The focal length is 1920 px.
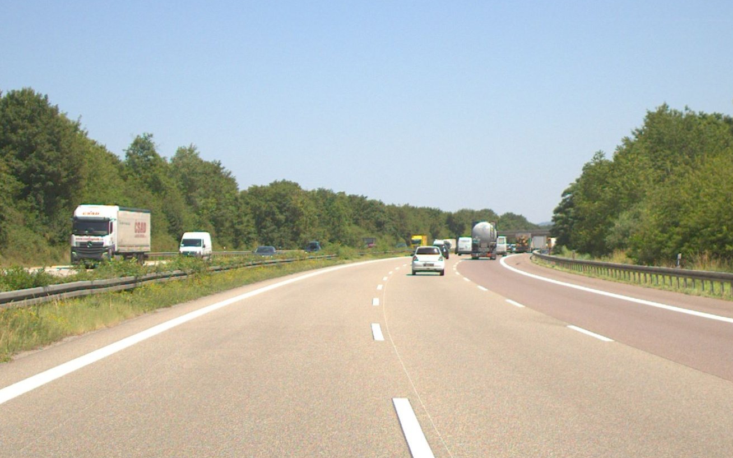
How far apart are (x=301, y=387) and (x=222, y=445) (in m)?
6.01

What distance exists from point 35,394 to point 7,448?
536 cm

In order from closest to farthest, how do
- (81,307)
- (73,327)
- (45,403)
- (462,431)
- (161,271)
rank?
(462,431) < (45,403) < (73,327) < (81,307) < (161,271)

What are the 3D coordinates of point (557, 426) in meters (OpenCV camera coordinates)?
(1.65, 1.69, 16.52)

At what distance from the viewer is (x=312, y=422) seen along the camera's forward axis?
16791 mm

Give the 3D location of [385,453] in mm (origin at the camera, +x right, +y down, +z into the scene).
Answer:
(139, 1656, 14218)

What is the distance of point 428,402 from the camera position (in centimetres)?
1908

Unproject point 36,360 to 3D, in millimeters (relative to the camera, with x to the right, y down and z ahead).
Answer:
(-4289, 1701, 24987)

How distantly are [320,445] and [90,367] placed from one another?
9450mm

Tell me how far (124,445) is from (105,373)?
8.60 meters

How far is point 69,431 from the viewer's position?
1567cm

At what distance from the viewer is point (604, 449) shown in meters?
14.7

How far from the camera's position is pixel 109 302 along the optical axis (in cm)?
3934

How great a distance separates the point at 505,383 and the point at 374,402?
3076mm

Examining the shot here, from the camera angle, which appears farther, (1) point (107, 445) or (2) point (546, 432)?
(2) point (546, 432)

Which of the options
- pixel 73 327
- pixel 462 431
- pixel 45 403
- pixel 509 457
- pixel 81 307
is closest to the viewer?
pixel 509 457

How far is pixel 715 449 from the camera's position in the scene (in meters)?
14.9

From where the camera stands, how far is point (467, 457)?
552 inches

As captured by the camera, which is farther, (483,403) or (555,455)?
(483,403)

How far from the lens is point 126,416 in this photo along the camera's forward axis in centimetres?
1716

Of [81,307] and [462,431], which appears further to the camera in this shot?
[81,307]

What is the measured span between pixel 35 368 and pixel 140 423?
7.42 meters

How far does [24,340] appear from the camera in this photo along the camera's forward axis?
27.0 m
